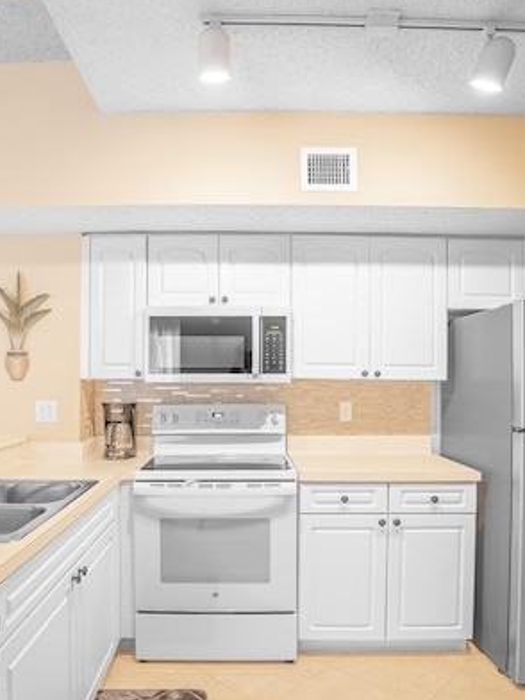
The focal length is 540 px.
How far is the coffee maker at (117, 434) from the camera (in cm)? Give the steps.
Edges: (119, 401), (119, 459)
Physical span ≈ 33.7 cm
Span in pixels = 459 - 401 = 58 px
Distance = focal length × physical span / span in pixels = 540 × 33.7 / 58 = 313.8 cm
